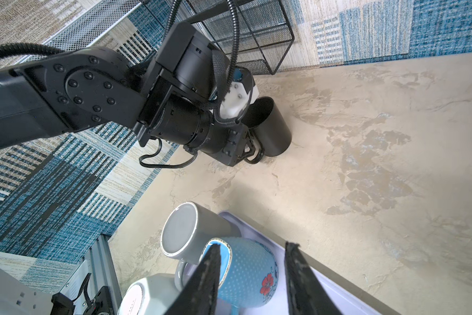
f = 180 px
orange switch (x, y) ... No orange switch in this image
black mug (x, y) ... (x=273, y=130)
